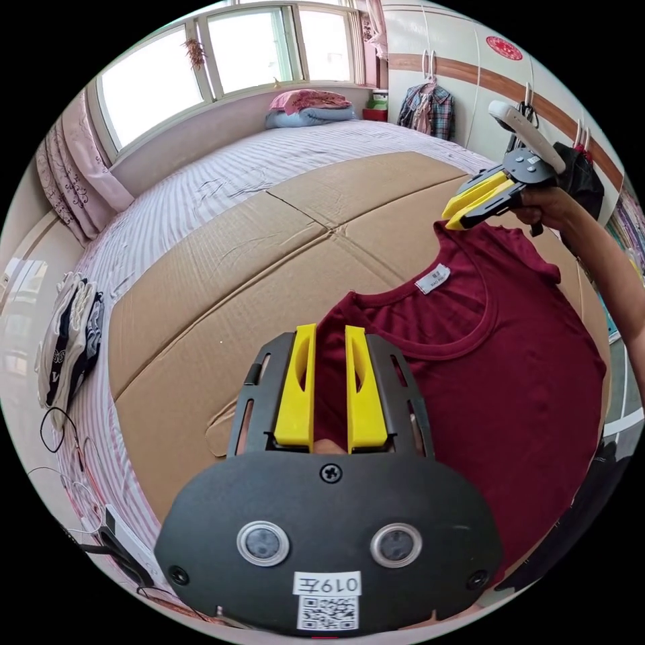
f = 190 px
is the point at (443, 283) further away than 450 mm from cam
Write 1 for yes and 0 for no.
Answer: 0
Estimate how far from the lens the point at (203, 294) is. Answer in millimetres. No need to be exact.
Answer: Roughly 310 mm.
I want to know how far the point at (201, 394) is from the camera. Answer in millimetres. No need to be exact.
Answer: Depth: 232 mm.
please estimate depth for the point at (363, 302)
Answer in millimetres. No need to be exact.
Answer: I'd estimate 263 mm.
how far away is the point at (203, 294) from the point at (443, 283)
Answer in millimetres. No need to be exact.
Answer: Estimated: 420 mm.
Roughly how far is the point at (459, 427) from the point at (201, 394) in the actual scene in millimetres? No need to be exact.
Answer: It comes to 350 mm.
